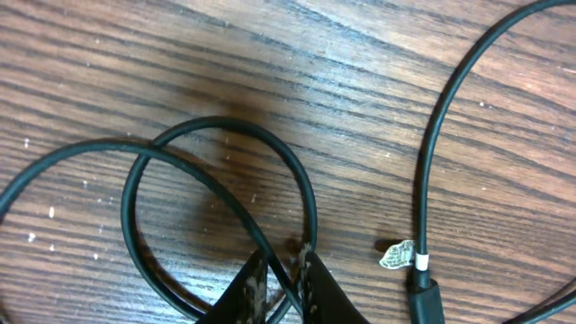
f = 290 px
[request] Left or right: which way must the jaws travel to line up with the small white paper label?
[reply] right
[request] In the direction the gripper is pointing, how far off is the small white paper label (centimeters)? Digits only.
[reply] 0.9
